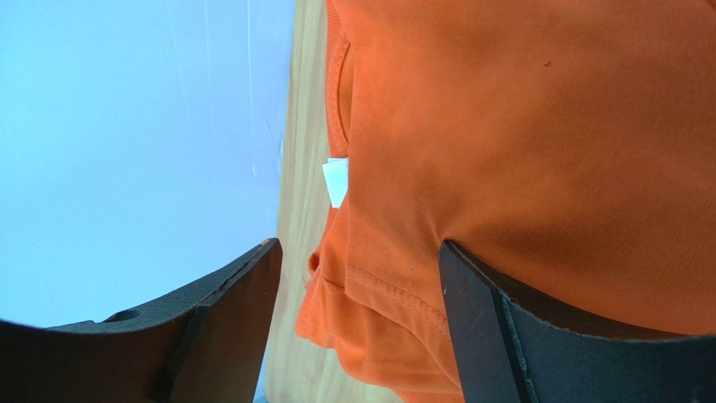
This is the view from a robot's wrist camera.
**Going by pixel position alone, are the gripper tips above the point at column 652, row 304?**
yes

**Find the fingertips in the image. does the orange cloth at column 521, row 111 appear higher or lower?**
higher

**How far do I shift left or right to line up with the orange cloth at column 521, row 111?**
right by 48 mm

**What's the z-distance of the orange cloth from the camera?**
108 mm

